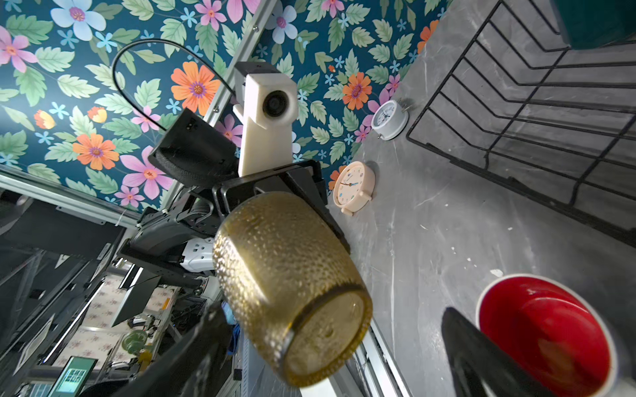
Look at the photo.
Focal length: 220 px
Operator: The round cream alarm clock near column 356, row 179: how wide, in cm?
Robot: Around 12.6 cm.
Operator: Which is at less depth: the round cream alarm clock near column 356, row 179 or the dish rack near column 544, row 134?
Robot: The dish rack.
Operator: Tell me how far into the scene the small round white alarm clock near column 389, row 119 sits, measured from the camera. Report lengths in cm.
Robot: Around 52.8 cm.
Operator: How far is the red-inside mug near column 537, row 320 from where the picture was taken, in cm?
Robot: Around 23.1 cm.
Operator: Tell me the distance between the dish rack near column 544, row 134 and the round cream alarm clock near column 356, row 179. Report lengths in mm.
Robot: Around 353 mm.
